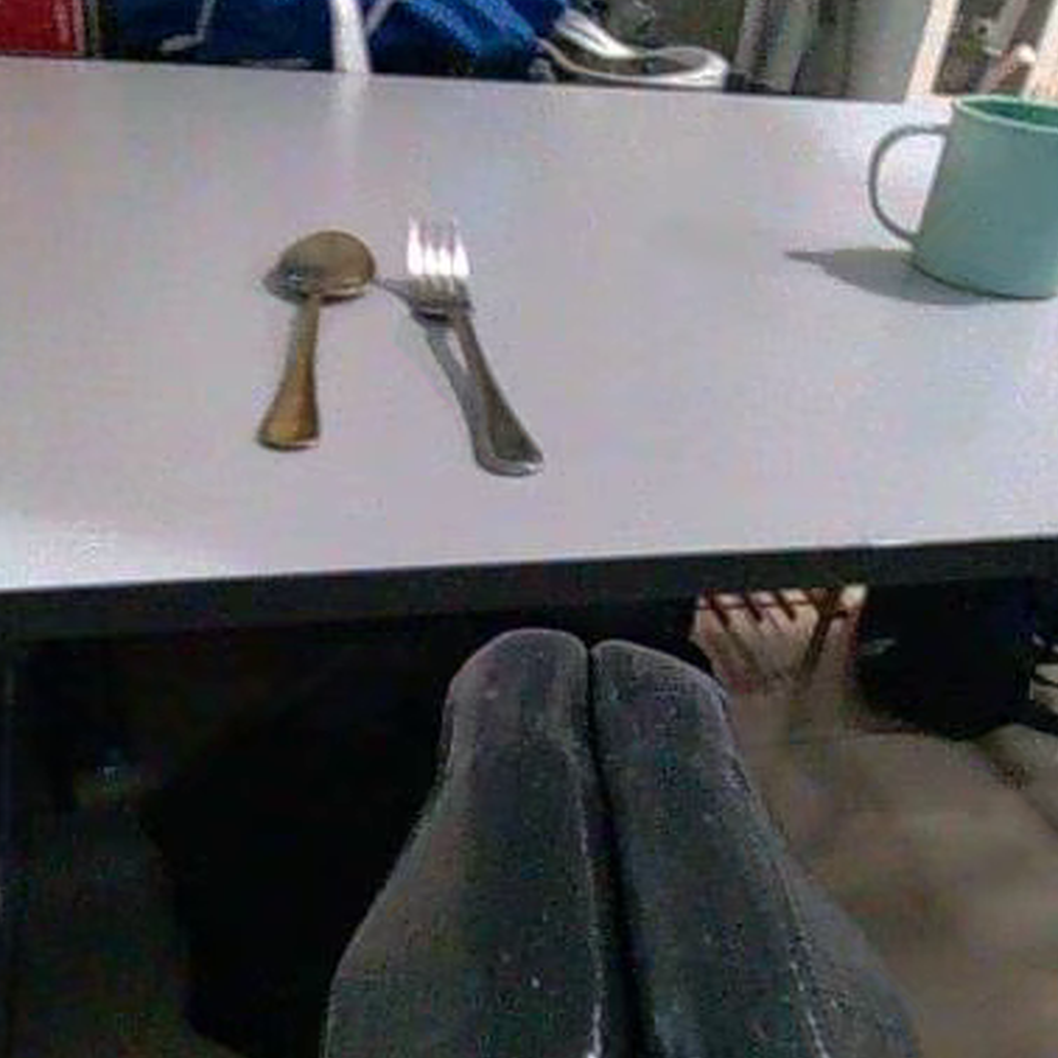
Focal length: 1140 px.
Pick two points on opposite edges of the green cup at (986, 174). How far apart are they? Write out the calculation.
Actual size ~ 10.5 cm
Edge pixels: (940, 279), (1020, 100)
Size in pixels = sqrt((1020 - 940)**2 + (279 - 100)**2) = 196 px
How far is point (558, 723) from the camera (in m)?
0.082
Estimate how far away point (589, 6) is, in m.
1.130
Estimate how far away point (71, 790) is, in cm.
117.9
